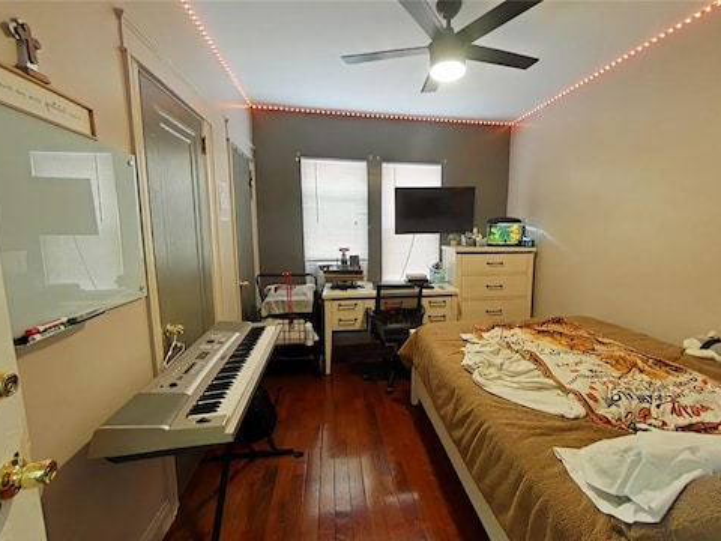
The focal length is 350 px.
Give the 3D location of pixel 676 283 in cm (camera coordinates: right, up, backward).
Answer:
(198, -8, -201)

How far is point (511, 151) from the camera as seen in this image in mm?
3919

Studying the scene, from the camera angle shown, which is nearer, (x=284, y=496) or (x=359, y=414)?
(x=284, y=496)

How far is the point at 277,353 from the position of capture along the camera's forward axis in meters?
3.31

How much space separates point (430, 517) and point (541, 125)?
11.4ft

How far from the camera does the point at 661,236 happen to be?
2.10 metres

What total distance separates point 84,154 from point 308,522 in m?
1.73

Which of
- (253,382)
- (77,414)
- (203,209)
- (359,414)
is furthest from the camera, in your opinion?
(359,414)

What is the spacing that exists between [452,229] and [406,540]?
2907mm

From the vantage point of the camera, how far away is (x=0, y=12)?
2.96 feet

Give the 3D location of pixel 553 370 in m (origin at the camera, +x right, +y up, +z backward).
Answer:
(0.89, -0.46, -1.53)

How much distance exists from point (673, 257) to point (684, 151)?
64cm

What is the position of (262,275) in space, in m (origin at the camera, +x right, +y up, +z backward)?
(-0.95, -0.05, -3.56)

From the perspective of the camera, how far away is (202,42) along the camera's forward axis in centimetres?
221

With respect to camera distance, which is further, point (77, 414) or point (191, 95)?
point (191, 95)

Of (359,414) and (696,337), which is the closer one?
(696,337)

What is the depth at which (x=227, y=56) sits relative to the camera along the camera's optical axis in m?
2.51

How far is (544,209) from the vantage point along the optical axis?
10.9ft

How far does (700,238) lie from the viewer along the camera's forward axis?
1862 mm

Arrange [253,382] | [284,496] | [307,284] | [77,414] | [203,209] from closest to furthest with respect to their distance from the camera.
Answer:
[77,414] → [253,382] → [284,496] → [203,209] → [307,284]

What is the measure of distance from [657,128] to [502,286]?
1782 mm

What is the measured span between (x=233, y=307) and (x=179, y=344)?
1042 mm

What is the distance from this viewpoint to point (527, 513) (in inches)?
39.5
